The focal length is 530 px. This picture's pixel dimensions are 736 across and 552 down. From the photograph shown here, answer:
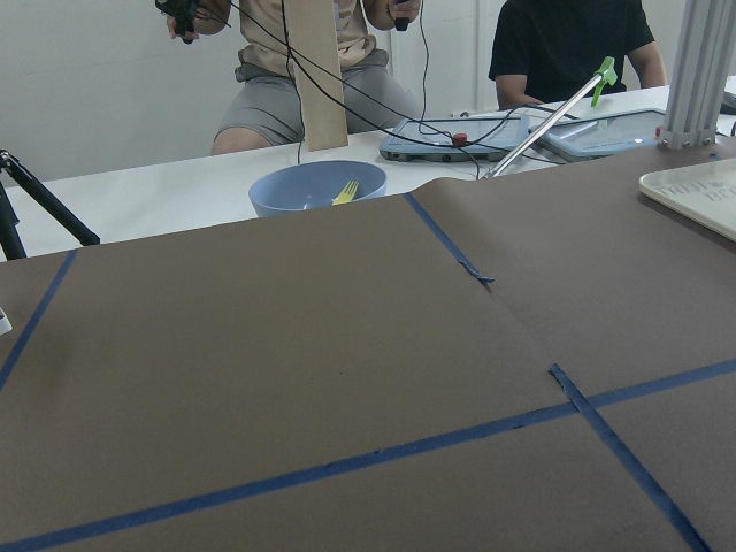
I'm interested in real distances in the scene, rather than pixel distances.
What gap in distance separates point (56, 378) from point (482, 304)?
0.344 metres

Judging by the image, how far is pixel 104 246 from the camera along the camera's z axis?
618 mm

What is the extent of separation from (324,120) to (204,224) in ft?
1.377

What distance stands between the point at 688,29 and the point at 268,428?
675 mm

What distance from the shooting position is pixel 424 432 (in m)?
0.334

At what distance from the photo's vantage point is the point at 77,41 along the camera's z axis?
206.3 centimetres

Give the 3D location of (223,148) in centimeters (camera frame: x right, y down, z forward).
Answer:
(-35.4, -31.8, 130.7)

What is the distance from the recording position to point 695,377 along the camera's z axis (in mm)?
352

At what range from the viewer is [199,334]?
44.9 cm

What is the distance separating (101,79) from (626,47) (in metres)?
1.940

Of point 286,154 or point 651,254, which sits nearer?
point 651,254

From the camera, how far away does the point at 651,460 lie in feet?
0.985

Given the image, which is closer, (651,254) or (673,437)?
(673,437)

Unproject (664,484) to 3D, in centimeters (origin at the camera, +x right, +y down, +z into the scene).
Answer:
(15.9, 11.1, 28.6)

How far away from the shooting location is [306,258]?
0.547m

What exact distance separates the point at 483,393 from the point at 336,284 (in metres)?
0.190

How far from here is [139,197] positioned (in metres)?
1.055

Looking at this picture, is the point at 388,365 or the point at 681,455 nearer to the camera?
the point at 681,455

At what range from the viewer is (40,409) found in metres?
0.384

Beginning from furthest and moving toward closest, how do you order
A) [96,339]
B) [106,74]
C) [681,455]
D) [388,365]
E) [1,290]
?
[106,74]
[1,290]
[96,339]
[388,365]
[681,455]

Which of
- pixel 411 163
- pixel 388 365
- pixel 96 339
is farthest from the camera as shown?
pixel 411 163

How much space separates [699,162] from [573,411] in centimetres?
49.3

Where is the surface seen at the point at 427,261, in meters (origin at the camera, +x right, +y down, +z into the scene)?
(0.057, -0.017, 0.520)
